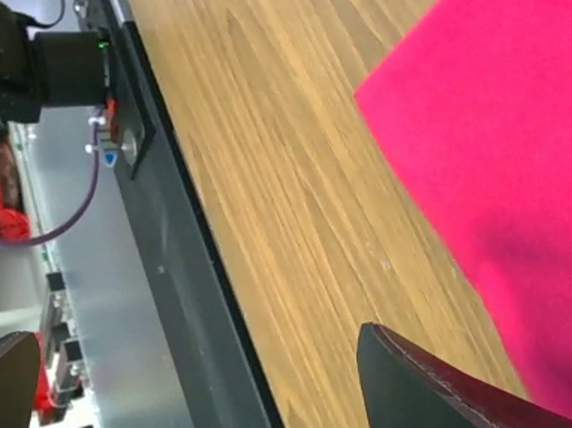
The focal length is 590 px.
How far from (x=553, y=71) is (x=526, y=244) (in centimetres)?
4.4

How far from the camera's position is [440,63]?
0.182 meters

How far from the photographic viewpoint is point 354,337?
26.7 cm

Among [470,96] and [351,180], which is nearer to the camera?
[470,96]

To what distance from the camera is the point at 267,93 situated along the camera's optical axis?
305mm

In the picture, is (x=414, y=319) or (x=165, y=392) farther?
(x=165, y=392)

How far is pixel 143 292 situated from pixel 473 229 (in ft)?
1.332

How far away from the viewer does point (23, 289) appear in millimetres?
2931

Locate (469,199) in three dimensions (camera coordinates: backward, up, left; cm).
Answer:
(-17.7, 0.4, -5.2)

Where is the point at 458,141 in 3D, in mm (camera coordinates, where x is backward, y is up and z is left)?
(-178, 20, -49)

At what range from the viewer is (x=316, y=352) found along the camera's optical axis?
0.967ft

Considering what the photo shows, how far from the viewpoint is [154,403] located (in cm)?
55.3

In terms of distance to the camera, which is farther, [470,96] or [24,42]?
[24,42]

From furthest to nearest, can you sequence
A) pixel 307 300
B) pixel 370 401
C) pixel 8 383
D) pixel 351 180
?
pixel 307 300 > pixel 351 180 > pixel 370 401 > pixel 8 383

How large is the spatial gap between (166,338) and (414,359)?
0.396 m

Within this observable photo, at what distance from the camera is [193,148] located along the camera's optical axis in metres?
0.392

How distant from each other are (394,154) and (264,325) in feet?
0.549

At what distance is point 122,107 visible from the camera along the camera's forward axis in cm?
48.3

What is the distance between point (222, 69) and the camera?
0.342 m

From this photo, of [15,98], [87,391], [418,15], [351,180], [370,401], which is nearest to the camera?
[370,401]

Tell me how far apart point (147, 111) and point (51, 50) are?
95mm

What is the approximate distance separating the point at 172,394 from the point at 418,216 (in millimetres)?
347

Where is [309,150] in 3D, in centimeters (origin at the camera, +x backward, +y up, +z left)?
(-28.0, 2.9, -1.0)
